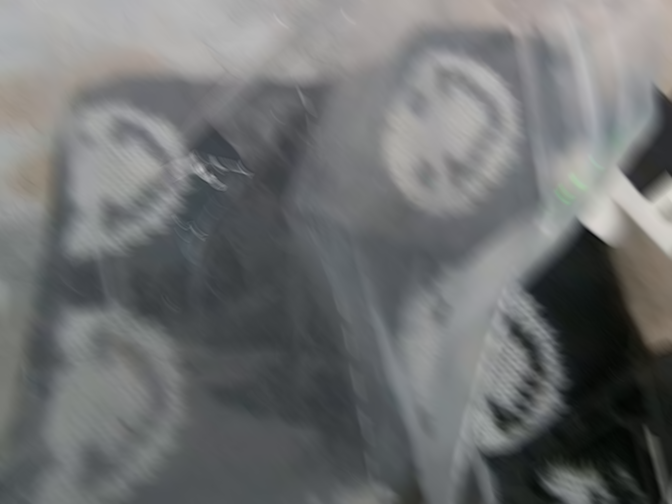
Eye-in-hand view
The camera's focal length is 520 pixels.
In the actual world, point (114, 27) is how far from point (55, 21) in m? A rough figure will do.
0.03 metres

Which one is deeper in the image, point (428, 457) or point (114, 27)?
Point (114, 27)

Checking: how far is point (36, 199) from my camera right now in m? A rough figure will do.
0.26 metres

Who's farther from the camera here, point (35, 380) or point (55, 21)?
Point (55, 21)

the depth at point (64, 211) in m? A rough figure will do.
0.24 metres

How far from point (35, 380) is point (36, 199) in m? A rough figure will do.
0.07 metres

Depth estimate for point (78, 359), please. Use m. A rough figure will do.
0.23 metres

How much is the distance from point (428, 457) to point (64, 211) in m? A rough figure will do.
0.21 metres

